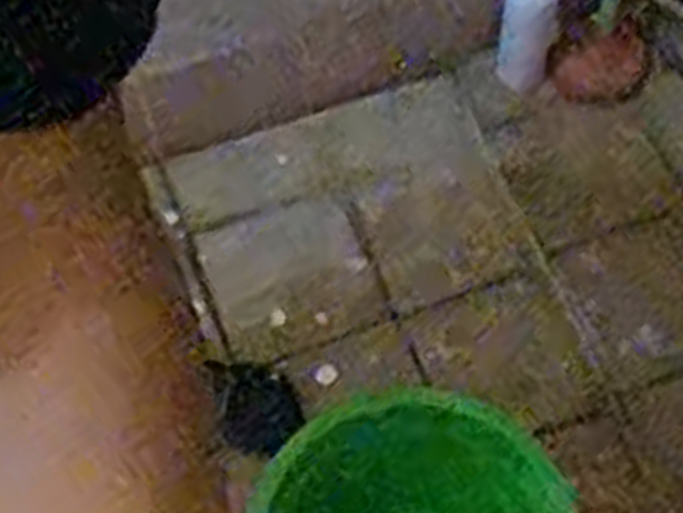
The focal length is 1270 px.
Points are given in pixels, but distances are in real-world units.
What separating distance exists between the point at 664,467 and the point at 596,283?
0.715ft

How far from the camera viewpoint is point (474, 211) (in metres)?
1.537

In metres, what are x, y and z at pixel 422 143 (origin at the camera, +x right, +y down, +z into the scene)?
(0.103, -0.141, 1.588)

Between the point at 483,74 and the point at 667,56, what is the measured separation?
9.24 inches

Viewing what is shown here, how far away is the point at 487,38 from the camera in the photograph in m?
1.542

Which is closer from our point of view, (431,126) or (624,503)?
(624,503)

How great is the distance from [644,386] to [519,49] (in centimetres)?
43.9

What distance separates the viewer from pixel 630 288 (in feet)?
4.452

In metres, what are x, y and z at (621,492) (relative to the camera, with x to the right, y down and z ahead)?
(0.304, 0.256, 1.348)

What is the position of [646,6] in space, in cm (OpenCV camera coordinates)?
(35.3, -29.0, 145.1)

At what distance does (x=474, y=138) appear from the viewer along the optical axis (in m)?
1.540

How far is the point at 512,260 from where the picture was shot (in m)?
1.494

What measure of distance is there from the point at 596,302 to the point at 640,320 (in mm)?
67

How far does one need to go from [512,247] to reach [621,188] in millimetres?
168

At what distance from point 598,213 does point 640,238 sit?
70mm

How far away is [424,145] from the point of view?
158.8cm

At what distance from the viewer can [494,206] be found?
59.66 inches

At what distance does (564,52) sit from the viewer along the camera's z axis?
1479mm

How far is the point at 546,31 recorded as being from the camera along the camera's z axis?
4.860 ft

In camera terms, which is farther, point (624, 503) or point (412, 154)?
point (412, 154)
